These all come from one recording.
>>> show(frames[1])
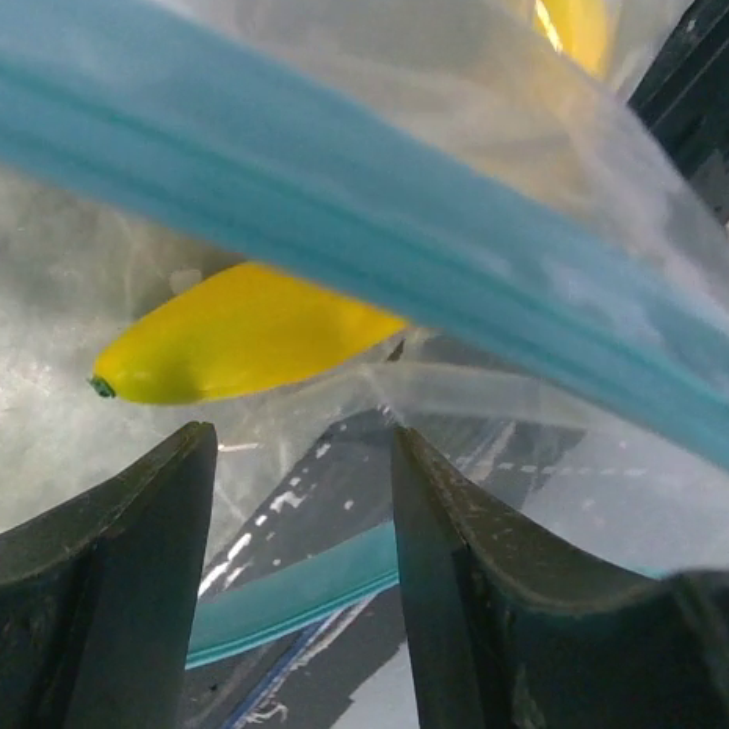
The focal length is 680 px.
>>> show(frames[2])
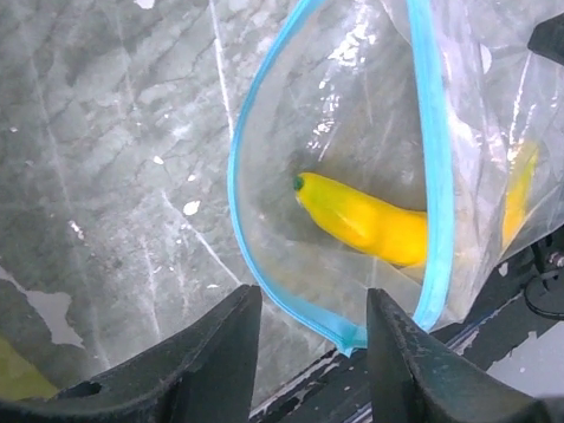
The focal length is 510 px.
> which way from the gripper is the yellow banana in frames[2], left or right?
right
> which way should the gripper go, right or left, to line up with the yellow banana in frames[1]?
left
